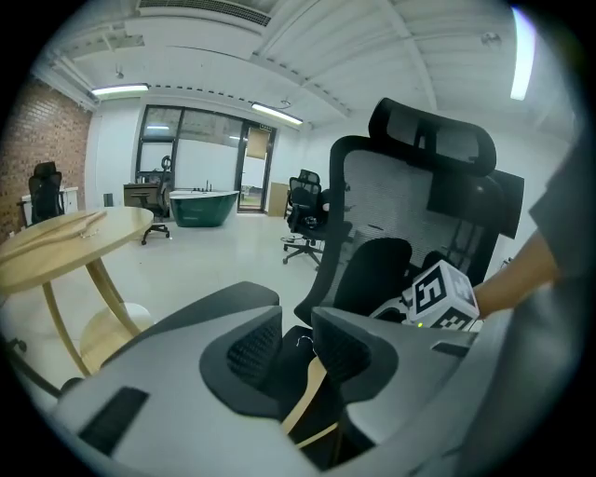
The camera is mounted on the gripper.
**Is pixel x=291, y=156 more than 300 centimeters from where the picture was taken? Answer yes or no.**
yes

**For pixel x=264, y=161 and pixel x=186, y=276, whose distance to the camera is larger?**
pixel x=264, y=161

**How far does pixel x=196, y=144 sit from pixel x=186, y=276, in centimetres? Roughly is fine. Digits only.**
555

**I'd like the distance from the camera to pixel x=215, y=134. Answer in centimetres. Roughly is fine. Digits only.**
459

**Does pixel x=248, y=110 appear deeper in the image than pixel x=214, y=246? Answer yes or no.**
yes

